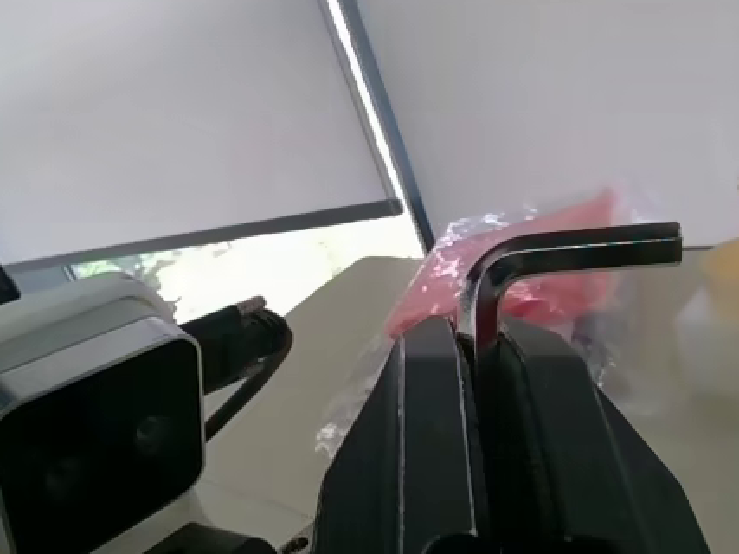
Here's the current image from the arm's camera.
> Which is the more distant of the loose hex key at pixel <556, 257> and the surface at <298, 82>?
The surface at <298, 82>
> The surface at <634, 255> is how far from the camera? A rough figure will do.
Approximately 0.10 metres
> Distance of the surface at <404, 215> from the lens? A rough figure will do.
Approximately 1.05 metres
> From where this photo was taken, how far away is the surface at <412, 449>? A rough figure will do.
Approximately 0.07 metres
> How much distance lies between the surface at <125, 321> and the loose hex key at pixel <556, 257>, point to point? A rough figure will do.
Approximately 0.09 metres
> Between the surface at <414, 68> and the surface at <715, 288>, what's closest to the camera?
The surface at <715, 288>
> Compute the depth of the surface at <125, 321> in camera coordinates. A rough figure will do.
Approximately 0.14 metres
